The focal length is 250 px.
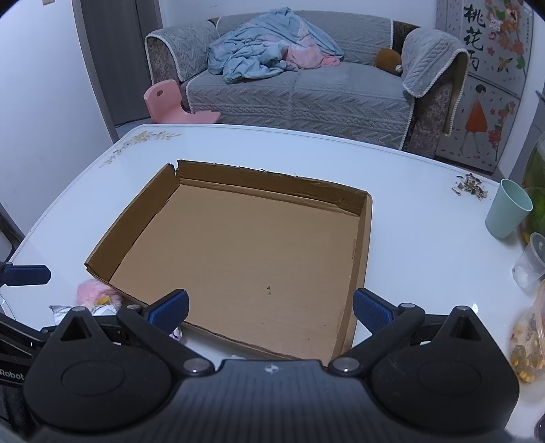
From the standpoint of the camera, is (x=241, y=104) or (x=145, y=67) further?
(x=145, y=67)

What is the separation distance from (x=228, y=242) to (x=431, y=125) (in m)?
1.17

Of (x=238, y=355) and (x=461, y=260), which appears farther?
(x=461, y=260)

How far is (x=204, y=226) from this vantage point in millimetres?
350

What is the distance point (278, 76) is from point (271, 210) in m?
1.05

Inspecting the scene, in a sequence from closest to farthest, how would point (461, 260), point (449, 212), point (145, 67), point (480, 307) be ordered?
point (480, 307)
point (461, 260)
point (449, 212)
point (145, 67)

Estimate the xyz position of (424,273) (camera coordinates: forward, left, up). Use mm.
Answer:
(282, -200, -51)

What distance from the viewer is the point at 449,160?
1.21 metres

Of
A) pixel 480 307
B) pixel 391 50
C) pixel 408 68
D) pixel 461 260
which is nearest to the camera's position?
pixel 480 307

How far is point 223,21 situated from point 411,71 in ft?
4.25

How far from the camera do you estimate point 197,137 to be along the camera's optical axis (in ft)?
1.77

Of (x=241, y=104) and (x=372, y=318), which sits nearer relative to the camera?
(x=372, y=318)

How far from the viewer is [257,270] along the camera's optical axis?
30.0 centimetres

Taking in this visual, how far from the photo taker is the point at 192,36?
3.604ft

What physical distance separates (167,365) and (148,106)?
124.8 cm

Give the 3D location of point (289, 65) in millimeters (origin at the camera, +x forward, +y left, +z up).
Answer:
(1116, -96, 885)

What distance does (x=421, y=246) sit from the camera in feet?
1.02

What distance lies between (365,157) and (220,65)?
3.764ft

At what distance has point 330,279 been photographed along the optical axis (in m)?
0.28

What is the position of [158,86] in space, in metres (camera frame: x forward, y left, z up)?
(1.018, 0.560, 0.740)

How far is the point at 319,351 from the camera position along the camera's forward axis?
0.23m

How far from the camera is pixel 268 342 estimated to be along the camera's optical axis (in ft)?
0.80

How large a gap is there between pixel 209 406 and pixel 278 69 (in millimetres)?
1380
